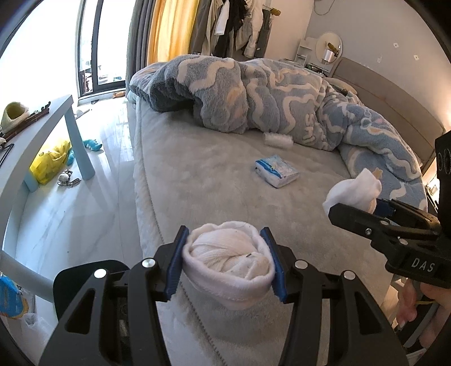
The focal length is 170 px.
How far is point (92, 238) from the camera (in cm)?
52.5
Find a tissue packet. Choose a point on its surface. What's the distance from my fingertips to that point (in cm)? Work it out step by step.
Where the fingertips would meet: pixel (223, 231), depth ≈ 13.1 cm
Tissue packet: pixel (273, 169), depth ≈ 25.9 cm
Forward = object depth − fingertip depth = 25.9 − 13.1 = 12.8 cm
Right of the fingertips ≈ 7.6 cm
Down from the fingertips ≈ -6.1 cm
Distance = √(forward² + right² + down²) = √(12.8² + 7.6² + (-6.1)²) = 16.1 cm
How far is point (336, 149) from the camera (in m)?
0.469
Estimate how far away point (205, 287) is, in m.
0.078
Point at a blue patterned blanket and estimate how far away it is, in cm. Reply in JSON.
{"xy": [230, 95], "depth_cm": 28.0}
